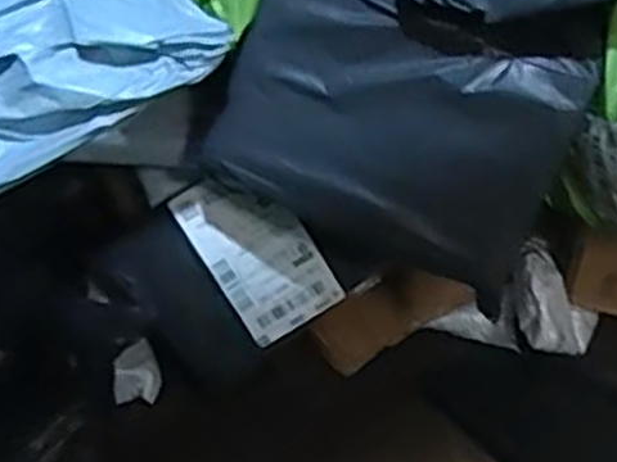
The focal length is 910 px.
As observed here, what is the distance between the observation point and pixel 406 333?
74.3 centimetres

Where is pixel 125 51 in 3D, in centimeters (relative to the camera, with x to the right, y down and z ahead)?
(-10.1, -10.0, 53.1)

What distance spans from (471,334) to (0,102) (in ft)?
1.332

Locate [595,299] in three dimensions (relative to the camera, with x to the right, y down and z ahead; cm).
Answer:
(23.4, 5.6, 71.9)

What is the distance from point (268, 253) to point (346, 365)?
12.1 centimetres

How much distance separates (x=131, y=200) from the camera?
0.695 metres

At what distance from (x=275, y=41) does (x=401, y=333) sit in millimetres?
286

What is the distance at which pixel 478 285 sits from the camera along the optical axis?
0.586 metres

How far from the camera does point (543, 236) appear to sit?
745 mm

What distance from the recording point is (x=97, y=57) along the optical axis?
20.93 inches

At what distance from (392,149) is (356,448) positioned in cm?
26.0

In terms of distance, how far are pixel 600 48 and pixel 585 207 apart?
0.359 feet

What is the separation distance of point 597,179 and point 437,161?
0.102 m

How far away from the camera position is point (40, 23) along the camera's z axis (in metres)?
0.523

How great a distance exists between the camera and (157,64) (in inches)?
20.81

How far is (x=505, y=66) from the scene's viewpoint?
534 mm

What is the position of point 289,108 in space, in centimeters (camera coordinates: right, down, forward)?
(-1.0, -7.5, 56.7)

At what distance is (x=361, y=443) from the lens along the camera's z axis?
2.305 feet
